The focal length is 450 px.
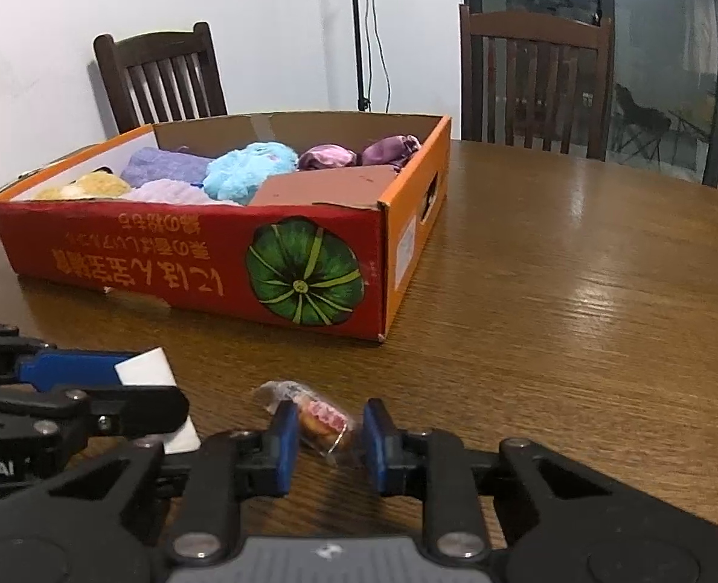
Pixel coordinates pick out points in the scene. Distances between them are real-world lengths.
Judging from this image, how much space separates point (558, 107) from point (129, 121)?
1.025 metres

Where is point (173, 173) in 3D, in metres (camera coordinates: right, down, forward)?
(-0.174, -0.113, 0.390)

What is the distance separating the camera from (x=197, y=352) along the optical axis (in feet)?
0.709

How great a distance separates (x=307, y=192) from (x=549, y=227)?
0.185m

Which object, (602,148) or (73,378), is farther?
(602,148)

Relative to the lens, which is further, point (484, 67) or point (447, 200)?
point (484, 67)

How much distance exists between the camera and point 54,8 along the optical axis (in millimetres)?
614

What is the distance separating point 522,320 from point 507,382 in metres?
0.050

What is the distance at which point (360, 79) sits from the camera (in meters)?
1.623

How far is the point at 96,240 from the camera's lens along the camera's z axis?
0.237 meters

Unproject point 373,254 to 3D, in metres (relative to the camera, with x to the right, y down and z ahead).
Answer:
(0.006, -0.015, 0.188)

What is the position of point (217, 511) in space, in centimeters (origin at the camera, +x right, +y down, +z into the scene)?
(-2.2, 3.5, 6.2)

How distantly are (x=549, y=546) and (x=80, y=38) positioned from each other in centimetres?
106.2

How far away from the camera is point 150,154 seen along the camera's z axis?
401 mm

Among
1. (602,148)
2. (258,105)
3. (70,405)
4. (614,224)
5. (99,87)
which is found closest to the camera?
(70,405)

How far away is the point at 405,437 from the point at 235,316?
0.155 m

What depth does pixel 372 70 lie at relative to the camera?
1720mm

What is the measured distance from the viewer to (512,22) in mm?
929

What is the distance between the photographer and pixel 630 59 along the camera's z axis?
1461 millimetres

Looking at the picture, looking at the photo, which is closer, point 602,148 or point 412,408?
point 412,408

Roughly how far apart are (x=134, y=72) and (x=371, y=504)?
100.4 centimetres

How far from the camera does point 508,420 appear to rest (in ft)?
0.565

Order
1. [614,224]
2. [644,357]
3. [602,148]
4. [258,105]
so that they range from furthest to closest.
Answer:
[258,105], [602,148], [614,224], [644,357]
